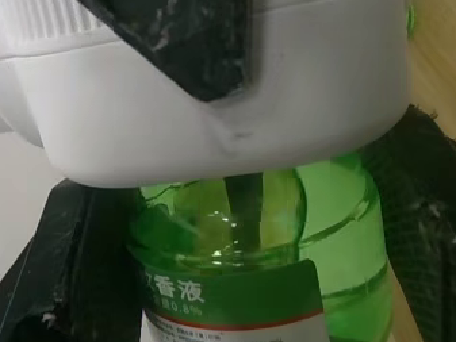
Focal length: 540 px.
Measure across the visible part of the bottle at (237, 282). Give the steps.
True span ≈ 3.6 cm
Endpoints: (144, 298), (386, 259)
Span in pixels = √((386 - 144)² + (298 - 259)²) = 245 px
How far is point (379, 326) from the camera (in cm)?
8.0
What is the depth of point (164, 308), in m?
0.075
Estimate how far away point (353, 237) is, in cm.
7.6
